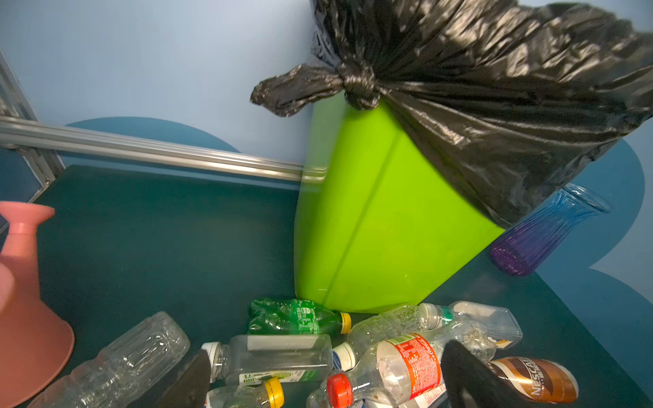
(1) Sweeping left in the camera image, does the gripper travel toward or away from the yellow cap at pixel (x=273, y=384)?
Solution: toward
(2) If pixels are streamed from the bottom row upward, does the green bottle at pixel (x=293, y=316) arrive after the yellow cap at pixel (x=273, y=384)?
Solution: yes
(3) Camera's-eye view: which sideways move, right or left, would risk hitting the yellow cap at pixel (x=273, y=384)?
Solution: left
